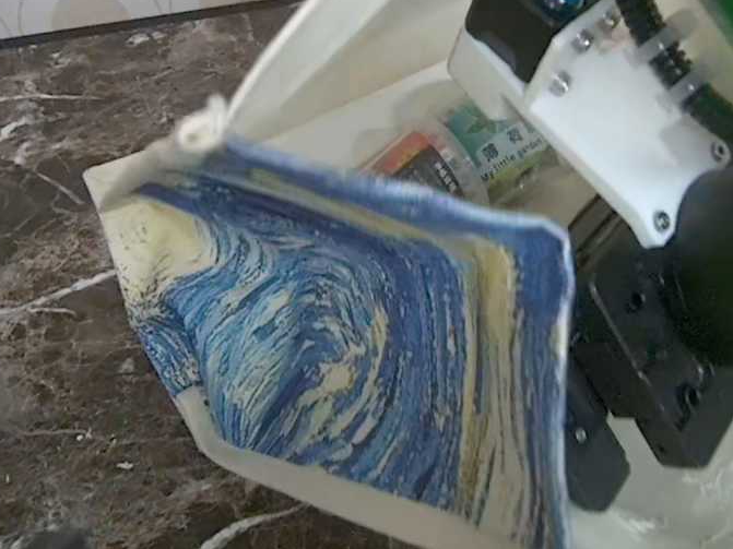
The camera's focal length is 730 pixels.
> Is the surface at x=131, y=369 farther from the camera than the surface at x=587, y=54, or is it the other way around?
the surface at x=131, y=369
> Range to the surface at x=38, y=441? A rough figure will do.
roughly 39 centimetres
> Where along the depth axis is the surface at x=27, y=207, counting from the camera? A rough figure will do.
roughly 47 centimetres
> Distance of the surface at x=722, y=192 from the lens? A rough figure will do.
roughly 19 centimetres
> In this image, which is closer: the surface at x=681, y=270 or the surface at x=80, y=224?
the surface at x=681, y=270
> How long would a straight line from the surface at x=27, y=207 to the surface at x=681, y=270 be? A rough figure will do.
roughly 40 centimetres
